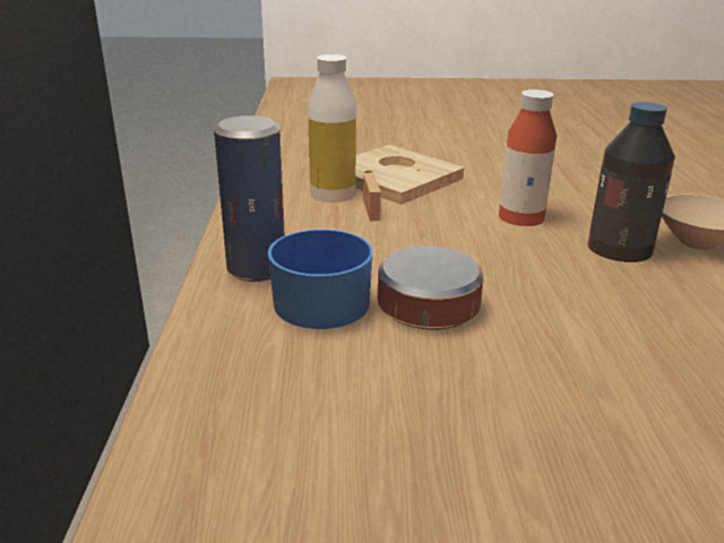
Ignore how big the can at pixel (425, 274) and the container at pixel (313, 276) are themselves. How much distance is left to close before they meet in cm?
0.5 centimeters

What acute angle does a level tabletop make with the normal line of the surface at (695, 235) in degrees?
38 degrees

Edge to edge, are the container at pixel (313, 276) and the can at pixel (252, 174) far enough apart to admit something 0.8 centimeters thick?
Yes

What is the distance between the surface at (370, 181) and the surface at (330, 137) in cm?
6.2 centimeters

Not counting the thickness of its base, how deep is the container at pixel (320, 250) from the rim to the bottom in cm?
4.4 centimeters

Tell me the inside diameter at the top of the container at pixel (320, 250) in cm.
7.8 centimeters

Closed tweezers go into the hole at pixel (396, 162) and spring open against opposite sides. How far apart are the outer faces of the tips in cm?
4.4 centimeters

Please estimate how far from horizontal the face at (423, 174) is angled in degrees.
0 degrees

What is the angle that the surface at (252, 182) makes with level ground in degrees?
90 degrees

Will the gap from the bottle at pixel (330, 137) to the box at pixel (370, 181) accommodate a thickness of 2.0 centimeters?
No

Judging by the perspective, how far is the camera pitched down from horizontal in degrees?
28 degrees

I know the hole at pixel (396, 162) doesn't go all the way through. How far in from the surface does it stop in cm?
1.2 centimeters

